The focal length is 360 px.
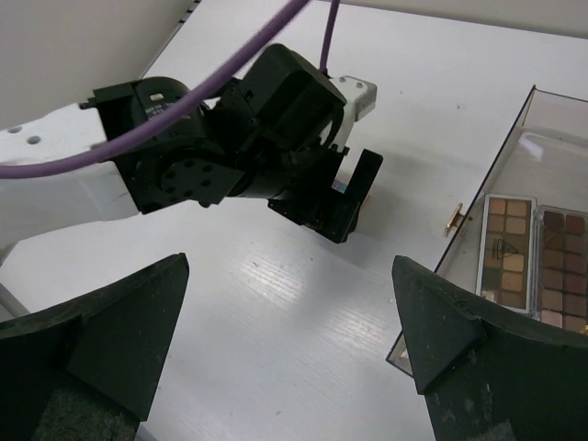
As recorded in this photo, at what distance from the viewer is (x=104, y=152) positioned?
0.602 ft

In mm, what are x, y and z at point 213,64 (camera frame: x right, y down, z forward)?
(-162, -281, 658)

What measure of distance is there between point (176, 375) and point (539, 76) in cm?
59.9

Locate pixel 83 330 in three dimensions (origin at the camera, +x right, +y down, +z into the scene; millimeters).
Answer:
(-49, 25, 80)

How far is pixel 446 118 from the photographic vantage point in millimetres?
474

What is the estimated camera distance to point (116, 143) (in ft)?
0.598

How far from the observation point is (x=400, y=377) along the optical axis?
1.236 feet

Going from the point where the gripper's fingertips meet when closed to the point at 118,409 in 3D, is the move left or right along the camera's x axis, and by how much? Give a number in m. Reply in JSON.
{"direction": "left", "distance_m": 0.044}

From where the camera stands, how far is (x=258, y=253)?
1.576 ft

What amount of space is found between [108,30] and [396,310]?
0.715 metres

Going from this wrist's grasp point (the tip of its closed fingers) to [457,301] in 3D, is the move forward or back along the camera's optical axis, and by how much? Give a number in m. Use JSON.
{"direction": "back", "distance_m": 0.055}

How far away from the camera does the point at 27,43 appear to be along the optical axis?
1.925 feet

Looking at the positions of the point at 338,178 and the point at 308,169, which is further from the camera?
the point at 338,178

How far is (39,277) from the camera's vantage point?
0.585 meters

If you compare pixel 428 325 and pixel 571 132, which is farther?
pixel 571 132

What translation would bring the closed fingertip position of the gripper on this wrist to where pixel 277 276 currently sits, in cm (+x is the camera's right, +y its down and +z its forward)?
(-2.5, 5.5, 31.1)

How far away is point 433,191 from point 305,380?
10.60 inches

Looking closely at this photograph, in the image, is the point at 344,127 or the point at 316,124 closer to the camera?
the point at 316,124

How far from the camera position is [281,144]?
0.882 ft

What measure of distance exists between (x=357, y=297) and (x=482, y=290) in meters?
0.133

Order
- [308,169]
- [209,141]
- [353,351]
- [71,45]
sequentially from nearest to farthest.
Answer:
[209,141], [308,169], [353,351], [71,45]

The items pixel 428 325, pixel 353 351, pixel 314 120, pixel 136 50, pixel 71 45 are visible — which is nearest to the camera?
pixel 428 325

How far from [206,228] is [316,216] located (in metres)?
0.216

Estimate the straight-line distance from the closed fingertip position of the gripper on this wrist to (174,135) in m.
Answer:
0.117

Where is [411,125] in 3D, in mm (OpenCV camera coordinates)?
(147, -125, 486)

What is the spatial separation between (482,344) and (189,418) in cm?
44.3

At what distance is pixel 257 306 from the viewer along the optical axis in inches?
17.81
